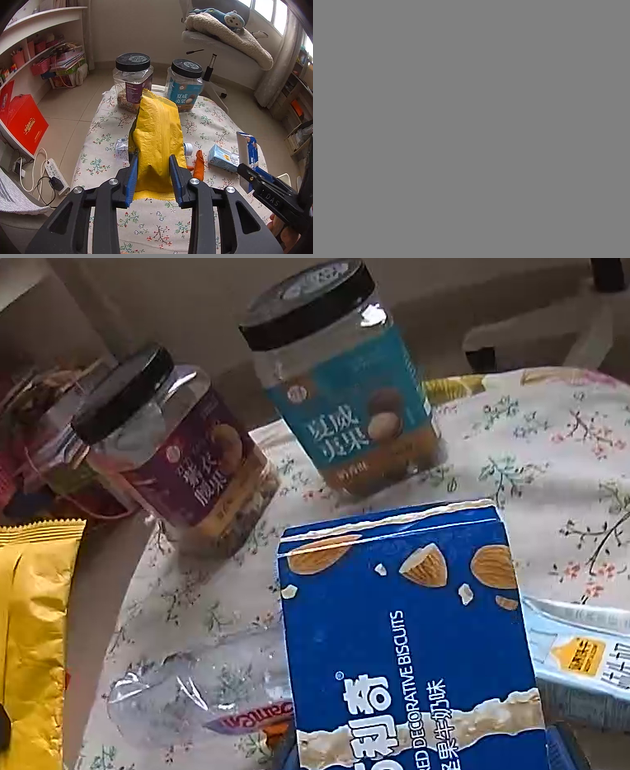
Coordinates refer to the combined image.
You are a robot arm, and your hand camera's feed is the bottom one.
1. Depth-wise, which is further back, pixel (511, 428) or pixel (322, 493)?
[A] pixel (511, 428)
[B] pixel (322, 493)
B
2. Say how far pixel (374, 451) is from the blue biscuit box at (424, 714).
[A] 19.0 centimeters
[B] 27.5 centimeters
B
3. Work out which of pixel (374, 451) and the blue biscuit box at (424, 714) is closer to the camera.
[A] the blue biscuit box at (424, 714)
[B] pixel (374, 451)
A
